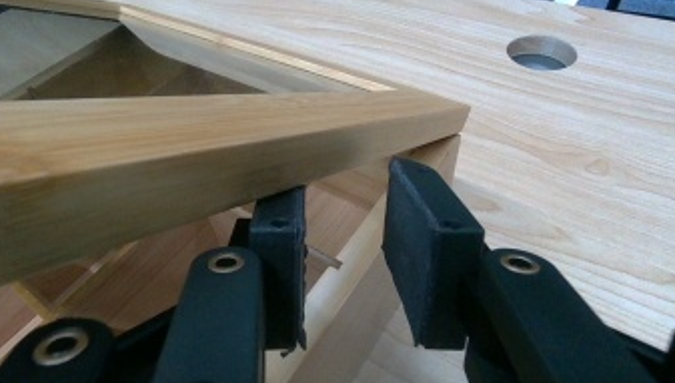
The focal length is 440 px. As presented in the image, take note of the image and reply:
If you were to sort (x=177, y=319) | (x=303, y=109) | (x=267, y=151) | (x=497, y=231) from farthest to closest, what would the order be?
(x=497, y=231), (x=303, y=109), (x=267, y=151), (x=177, y=319)

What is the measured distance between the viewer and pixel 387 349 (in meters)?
0.202

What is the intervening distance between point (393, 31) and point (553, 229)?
226 millimetres

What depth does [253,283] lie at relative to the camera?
2.53 inches

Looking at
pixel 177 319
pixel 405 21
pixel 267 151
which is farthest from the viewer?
pixel 405 21

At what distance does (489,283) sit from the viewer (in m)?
0.069

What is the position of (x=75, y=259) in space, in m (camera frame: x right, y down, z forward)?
(-0.037, 0.010, 0.058)

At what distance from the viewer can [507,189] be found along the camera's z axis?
0.851 ft

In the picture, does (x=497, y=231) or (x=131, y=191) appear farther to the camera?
(x=497, y=231)

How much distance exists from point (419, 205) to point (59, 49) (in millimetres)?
243

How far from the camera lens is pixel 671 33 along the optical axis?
1.151 ft

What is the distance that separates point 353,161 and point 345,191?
0.129 m

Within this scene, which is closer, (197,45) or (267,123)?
(267,123)

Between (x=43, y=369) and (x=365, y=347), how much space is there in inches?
6.00

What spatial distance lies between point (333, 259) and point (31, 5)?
0.220m

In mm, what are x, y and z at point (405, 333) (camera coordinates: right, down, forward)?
(31, 66, 207)

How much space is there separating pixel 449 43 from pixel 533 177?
6.07 inches

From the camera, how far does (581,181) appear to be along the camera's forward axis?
0.852 feet

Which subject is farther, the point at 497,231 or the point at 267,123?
the point at 497,231

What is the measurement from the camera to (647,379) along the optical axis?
5.1 centimetres

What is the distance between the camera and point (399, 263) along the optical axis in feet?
0.305

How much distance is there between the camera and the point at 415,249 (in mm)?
83

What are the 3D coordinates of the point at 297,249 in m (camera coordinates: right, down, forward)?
(-0.007, 0.010, 0.074)
